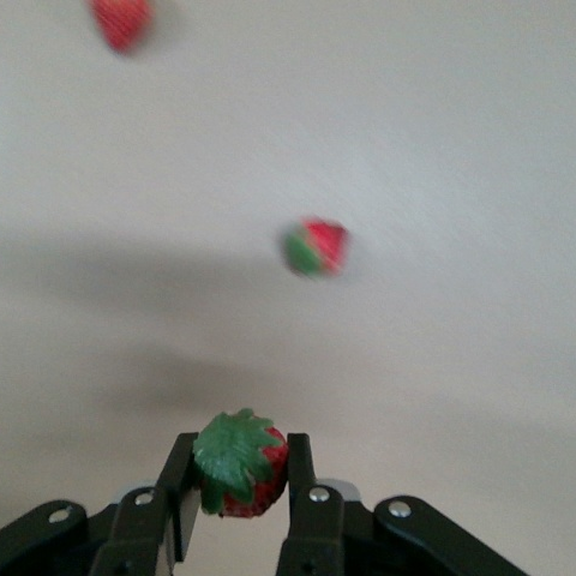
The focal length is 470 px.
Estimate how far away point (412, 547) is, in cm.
9.7
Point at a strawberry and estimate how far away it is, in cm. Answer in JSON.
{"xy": [240, 450], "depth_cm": 13.9}
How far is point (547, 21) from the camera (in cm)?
25.2
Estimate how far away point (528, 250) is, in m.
0.27
